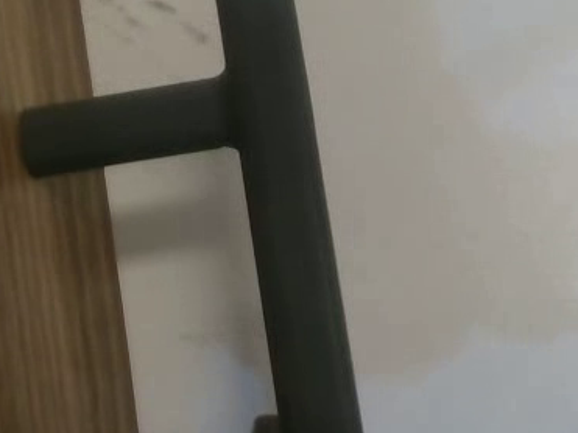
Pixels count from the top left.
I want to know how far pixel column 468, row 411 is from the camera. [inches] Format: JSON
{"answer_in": 9.2}
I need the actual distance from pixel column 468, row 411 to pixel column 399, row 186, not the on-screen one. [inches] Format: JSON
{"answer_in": 2.4}
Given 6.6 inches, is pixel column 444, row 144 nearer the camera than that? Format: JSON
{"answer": false}
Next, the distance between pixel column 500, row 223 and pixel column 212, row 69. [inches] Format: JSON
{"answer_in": 3.4}
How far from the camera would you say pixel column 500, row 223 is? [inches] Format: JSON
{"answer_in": 9.5}
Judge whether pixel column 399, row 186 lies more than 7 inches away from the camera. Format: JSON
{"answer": true}
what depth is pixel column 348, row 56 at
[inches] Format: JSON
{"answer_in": 9.9}
